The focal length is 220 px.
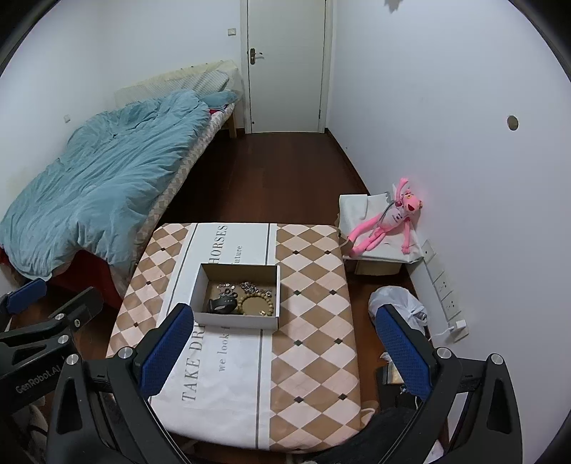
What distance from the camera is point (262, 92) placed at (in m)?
1.974

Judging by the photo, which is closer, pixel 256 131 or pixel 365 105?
pixel 365 105

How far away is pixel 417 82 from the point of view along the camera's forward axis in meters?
0.655

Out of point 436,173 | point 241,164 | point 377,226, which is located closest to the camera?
point 436,173

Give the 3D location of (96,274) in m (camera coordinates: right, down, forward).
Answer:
(-0.658, 0.111, 0.558)

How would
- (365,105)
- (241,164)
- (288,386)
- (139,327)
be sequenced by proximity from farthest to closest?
(241,164) > (365,105) > (139,327) > (288,386)

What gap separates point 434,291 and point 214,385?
0.856m

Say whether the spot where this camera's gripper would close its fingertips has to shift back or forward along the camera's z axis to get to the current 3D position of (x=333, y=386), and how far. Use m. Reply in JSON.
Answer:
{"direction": "forward", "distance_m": 0.222}

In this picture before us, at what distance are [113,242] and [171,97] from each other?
5.477 feet

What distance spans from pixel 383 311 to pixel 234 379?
1.234 feet

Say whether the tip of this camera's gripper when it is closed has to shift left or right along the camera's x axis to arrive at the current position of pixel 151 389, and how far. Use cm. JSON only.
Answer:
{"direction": "left", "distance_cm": 5.2}

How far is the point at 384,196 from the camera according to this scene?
1.089 m

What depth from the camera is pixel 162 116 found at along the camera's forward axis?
1.300 m

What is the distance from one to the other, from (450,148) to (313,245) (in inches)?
25.23

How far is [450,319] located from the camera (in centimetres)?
62.1

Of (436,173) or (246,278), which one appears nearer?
(246,278)

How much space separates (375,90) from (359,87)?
0.278 metres

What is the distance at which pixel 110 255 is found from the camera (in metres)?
0.487

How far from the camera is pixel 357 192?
61.21 inches

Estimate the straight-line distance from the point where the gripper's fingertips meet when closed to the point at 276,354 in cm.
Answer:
32.8

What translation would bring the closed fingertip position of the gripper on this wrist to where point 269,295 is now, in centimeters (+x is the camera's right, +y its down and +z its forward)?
(-3.3, 8.2, 35.6)

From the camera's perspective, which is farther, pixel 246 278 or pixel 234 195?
pixel 234 195

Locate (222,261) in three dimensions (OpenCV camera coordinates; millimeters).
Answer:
(-157, 49, 555)

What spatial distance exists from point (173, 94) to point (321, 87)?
152.3cm

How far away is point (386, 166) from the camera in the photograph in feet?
3.648

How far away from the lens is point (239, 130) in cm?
230.9

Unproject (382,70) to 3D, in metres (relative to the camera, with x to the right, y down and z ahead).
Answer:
(0.580, -1.013, 0.894)
